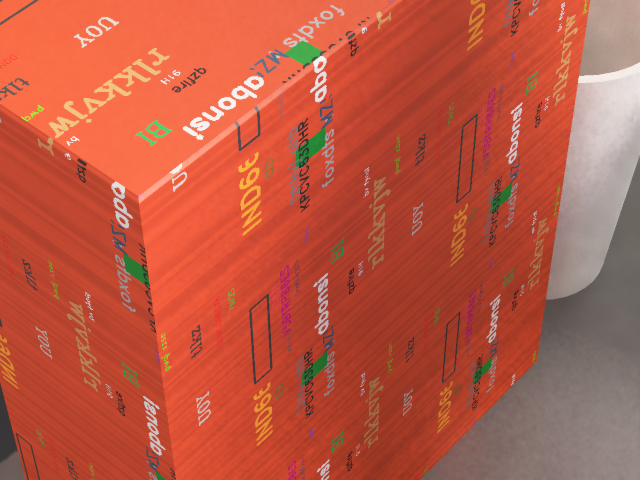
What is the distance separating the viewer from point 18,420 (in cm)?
42.3

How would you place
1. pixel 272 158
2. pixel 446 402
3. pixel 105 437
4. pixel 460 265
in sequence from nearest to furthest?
pixel 272 158 → pixel 105 437 → pixel 460 265 → pixel 446 402

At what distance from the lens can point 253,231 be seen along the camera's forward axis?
34.2 cm

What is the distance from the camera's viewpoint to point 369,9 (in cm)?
33.9

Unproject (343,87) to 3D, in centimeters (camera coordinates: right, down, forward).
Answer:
(0.5, -3.2, 34.1)

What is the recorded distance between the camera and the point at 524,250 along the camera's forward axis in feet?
1.550

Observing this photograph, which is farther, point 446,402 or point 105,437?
point 446,402

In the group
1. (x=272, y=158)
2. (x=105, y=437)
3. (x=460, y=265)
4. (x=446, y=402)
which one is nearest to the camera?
(x=272, y=158)

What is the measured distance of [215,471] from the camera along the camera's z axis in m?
0.385

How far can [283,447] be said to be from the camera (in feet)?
1.342

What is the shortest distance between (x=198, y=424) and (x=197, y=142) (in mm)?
82

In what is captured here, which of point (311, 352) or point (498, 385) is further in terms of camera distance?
point (498, 385)

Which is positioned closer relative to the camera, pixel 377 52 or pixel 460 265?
pixel 377 52

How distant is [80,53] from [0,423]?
70.1 cm

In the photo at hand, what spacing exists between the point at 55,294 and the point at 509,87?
0.422ft

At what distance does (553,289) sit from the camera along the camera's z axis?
1.793 ft

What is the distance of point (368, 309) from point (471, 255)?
4.8 centimetres

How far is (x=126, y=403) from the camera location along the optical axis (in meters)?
0.365

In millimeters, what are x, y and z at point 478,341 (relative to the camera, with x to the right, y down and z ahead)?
(47, 30, 481)

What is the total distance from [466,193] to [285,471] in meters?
0.086

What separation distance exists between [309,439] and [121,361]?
0.082m

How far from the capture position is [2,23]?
1.104 ft

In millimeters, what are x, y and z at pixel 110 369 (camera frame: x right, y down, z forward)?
(-47, 29, 359)
